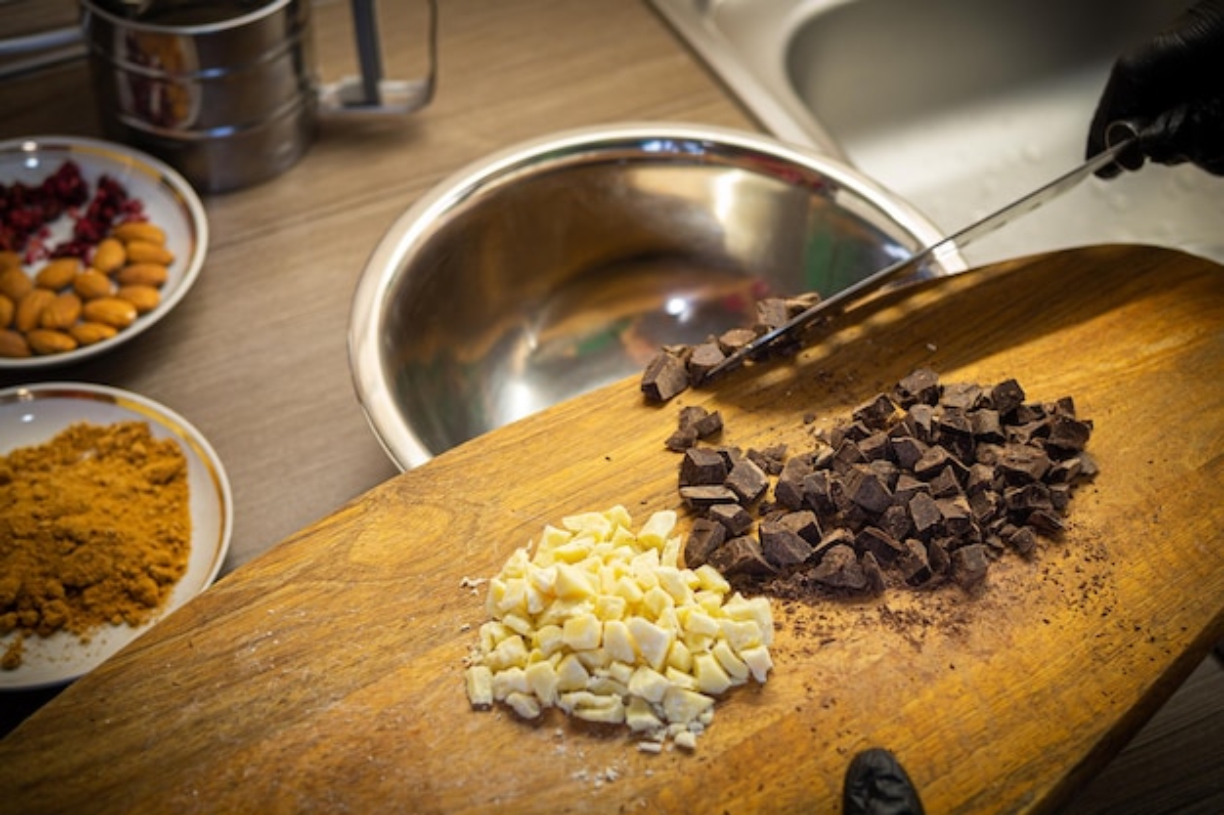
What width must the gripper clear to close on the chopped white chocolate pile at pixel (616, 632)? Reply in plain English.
Best guess: 0.097 meters.

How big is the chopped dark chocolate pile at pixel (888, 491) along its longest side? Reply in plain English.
around 0.146 meters

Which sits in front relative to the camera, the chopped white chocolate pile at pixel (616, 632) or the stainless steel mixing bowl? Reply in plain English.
Closer: the chopped white chocolate pile

